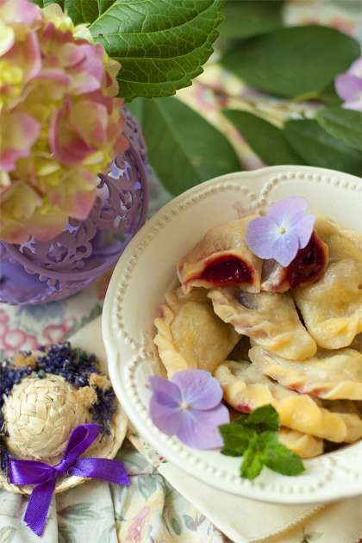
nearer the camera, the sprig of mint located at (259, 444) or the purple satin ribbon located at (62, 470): the sprig of mint
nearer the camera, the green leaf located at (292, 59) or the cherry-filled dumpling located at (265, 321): the cherry-filled dumpling
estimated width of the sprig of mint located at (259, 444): 4.1 centimeters
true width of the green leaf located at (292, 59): 5.0 centimeters
